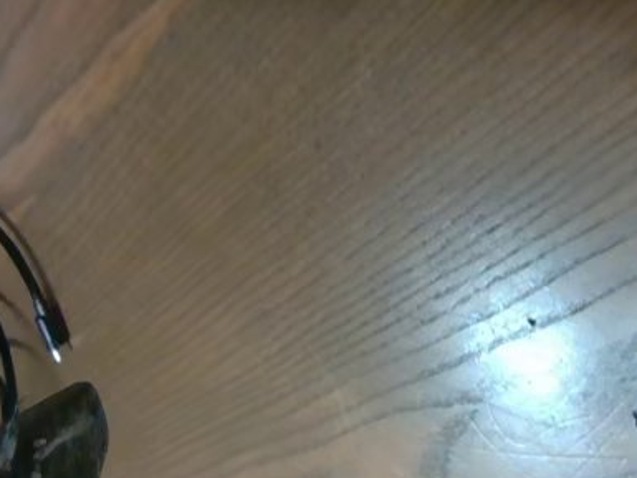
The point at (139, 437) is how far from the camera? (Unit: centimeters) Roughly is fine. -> 29 cm
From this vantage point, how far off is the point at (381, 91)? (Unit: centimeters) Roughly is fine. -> 18 cm
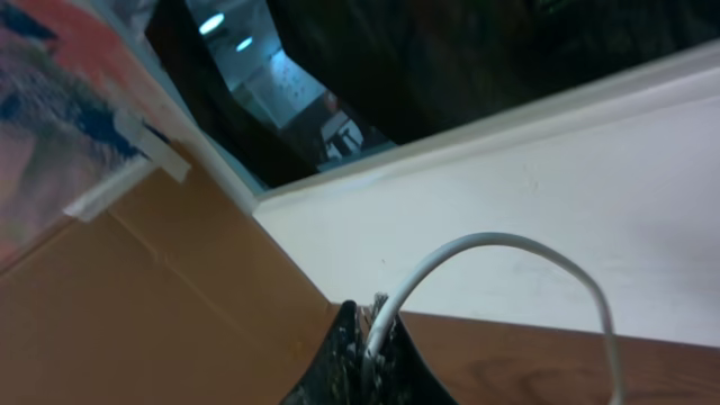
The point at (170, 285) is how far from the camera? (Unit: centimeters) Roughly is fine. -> 80 cm
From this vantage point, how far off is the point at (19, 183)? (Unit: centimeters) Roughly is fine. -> 64 cm
